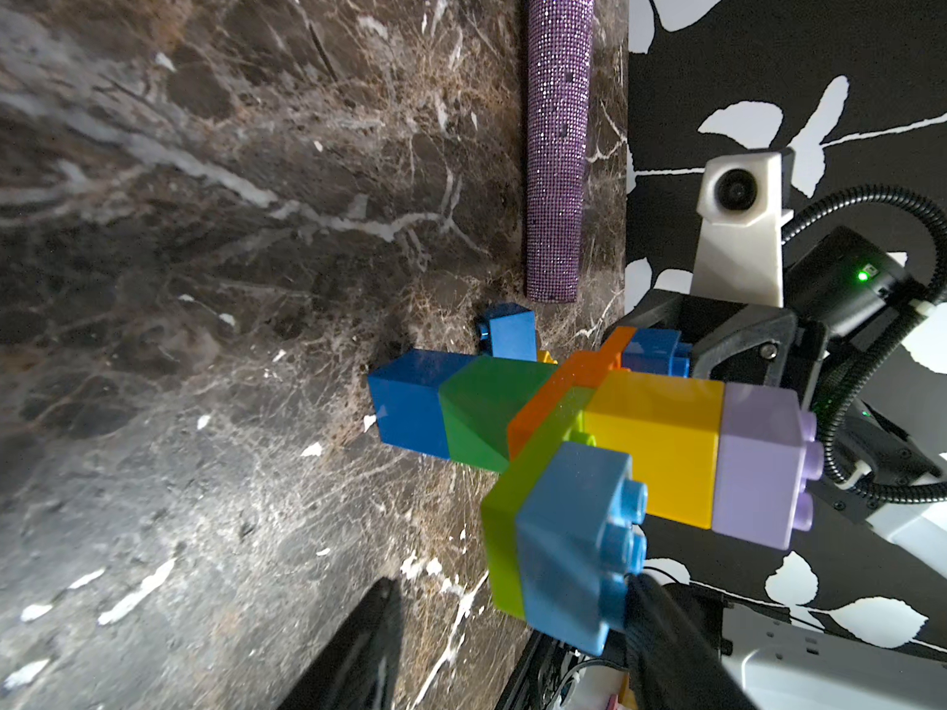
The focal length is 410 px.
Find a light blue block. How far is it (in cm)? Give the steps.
Location: (580, 546)
Edge pixels: (517, 533), (643, 561)
Size in the image = √((643 − 517)² + (561 − 533)²) = 129 px
Physical size ≈ 2.9 cm
Depth = focal length × physical size ÷ size in the image = 410 × 2.9 ÷ 129 = 9.2 cm
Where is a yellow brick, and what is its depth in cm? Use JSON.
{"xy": [649, 416], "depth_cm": 12.2}
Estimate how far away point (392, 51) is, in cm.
17.6
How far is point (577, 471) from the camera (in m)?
0.102
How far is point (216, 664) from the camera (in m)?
0.133
